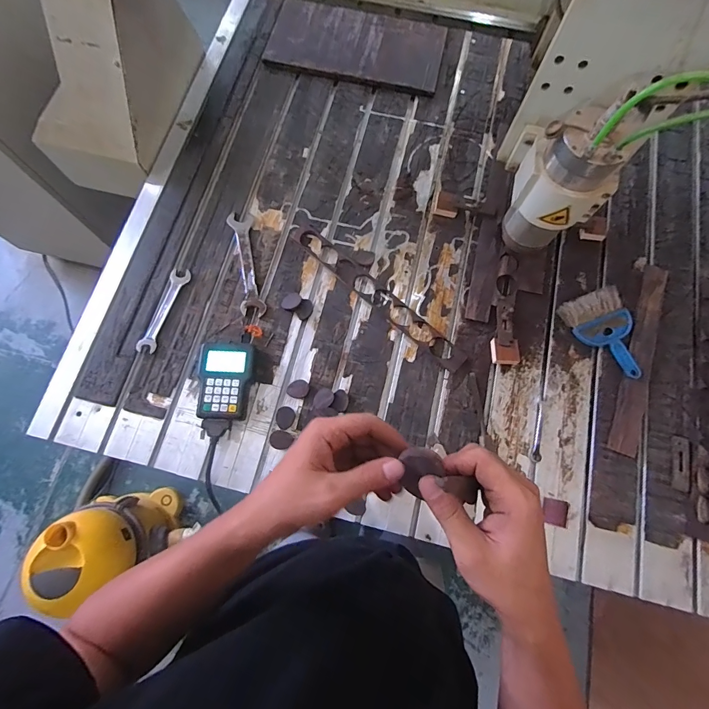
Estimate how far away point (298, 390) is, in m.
0.732
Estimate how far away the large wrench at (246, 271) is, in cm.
80.8
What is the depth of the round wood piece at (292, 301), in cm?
77.7
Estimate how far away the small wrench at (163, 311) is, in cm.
77.3
